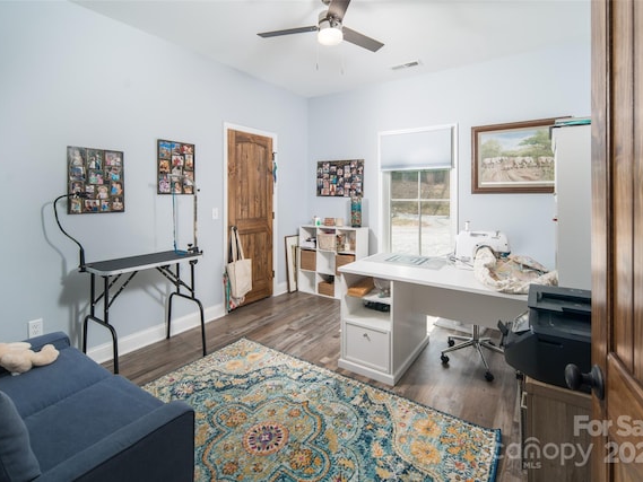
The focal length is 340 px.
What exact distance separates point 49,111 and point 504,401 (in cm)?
381

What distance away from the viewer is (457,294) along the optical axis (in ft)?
8.81

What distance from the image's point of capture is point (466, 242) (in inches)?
117

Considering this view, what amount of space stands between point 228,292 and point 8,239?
77.8 inches

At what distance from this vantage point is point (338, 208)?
15.6ft

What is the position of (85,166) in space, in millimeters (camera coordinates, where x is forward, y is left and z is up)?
(2709, 1861, 589)

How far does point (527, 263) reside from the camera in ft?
7.80

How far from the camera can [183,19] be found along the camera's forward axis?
112 inches

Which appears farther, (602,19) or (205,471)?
(205,471)

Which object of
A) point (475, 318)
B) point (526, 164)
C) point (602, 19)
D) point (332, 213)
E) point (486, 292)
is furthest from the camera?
point (332, 213)

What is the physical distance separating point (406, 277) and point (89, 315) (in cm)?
239

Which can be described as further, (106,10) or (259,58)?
(259,58)

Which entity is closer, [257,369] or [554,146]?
[554,146]

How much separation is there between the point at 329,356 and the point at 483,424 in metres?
1.27

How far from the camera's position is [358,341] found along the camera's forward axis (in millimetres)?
2588

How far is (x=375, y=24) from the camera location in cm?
286

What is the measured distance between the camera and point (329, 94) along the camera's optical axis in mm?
4737

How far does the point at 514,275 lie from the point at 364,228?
228 cm

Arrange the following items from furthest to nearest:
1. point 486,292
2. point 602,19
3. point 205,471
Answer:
point 486,292
point 205,471
point 602,19

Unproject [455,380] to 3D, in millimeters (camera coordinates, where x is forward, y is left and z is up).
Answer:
(2484, -1000, -1040)

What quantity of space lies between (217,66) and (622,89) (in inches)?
152

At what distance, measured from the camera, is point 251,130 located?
13.6 ft

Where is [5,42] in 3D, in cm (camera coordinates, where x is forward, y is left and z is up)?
(230, 211, 133)
